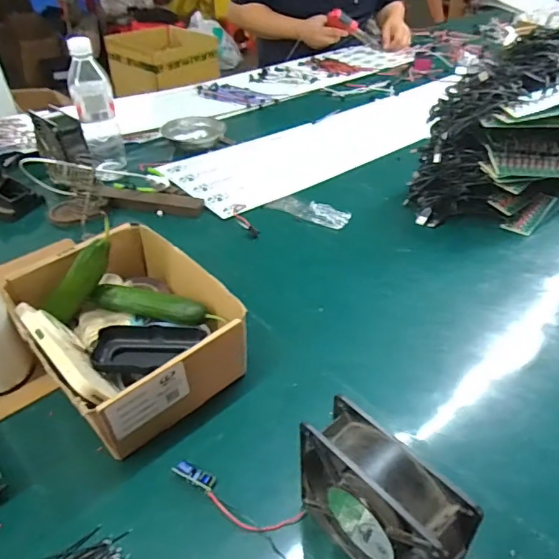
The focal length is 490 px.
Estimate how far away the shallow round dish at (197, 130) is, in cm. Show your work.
Opposite edges: (160, 130), (225, 132)
Physical span ≈ 13.1 cm
Span in the image = sqrt((225 - 160)^2 + (132 - 130)^2) = 65 px
Depth = focal length * physical span / span in the image = 490 * 13.1 / 65 = 98.8 cm
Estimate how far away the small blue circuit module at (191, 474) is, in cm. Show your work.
Opposite edges: (172, 467), (213, 489)
Physical span ≈ 4.0 cm
Span in the image = sqrt((213 - 172)^2 + (489 - 467)^2) = 47 px
Depth = focal length * physical span / span in the image = 490 * 4.0 / 47 = 41.7 cm
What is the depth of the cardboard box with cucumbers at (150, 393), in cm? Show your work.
Opposite edges: (75, 245), (194, 411)
Physical span ≈ 21.5 cm
Span in the image = sqrt((194 - 75)^2 + (411 - 245)^2) = 204 px
Depth = focal length * physical span / span in the image = 490 * 21.5 / 204 = 51.6 cm
